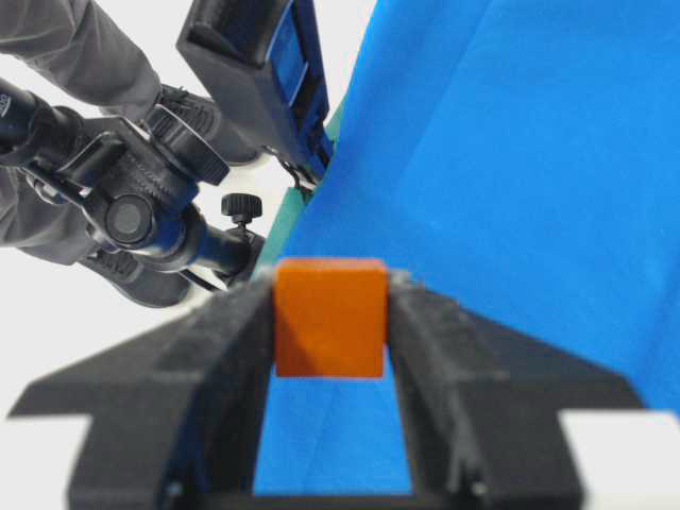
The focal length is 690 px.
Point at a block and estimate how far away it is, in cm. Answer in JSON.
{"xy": [329, 300], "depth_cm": 14.1}
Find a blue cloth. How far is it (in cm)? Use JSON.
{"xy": [506, 169], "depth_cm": 43.0}
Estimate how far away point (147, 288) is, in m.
1.276
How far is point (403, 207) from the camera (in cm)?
43.0
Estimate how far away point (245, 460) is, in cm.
12.3
